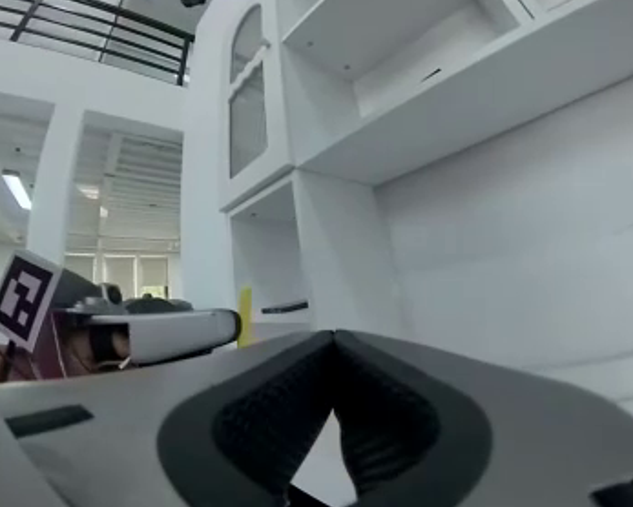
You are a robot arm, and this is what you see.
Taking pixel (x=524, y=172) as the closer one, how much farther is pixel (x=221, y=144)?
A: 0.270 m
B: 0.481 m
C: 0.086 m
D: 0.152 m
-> A: 0.270 m
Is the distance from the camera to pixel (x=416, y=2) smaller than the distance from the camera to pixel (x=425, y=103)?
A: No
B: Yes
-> A: No
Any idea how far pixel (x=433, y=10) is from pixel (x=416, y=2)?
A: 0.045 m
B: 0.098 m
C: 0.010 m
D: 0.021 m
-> A: 0.045 m
